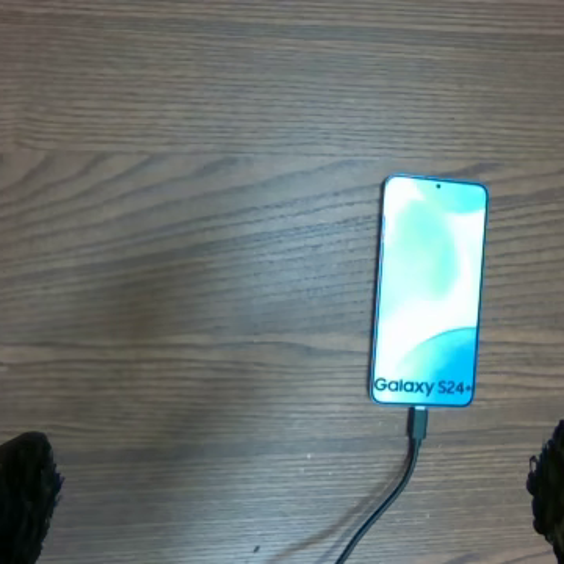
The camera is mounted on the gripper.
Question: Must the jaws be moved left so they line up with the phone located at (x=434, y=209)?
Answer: no

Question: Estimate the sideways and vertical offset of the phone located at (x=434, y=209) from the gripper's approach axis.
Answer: 90 mm right / 37 mm down

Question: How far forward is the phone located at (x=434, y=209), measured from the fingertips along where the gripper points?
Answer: 268 mm

